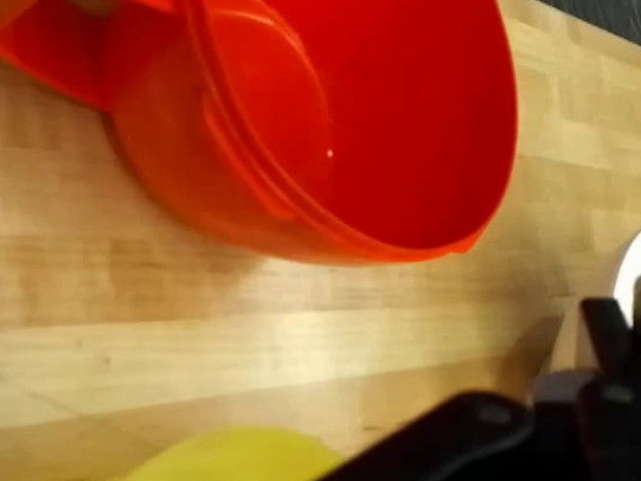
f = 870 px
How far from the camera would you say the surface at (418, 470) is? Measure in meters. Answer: It's about 0.105m away.
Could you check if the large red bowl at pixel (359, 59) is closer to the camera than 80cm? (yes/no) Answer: Yes.
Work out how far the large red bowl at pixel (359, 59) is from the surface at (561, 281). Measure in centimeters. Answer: I'd say 18.3cm.
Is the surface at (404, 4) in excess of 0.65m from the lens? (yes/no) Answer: No.
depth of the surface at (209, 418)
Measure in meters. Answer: It's 0.293m away.
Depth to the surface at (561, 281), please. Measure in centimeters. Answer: Somewhere near 45.5cm.
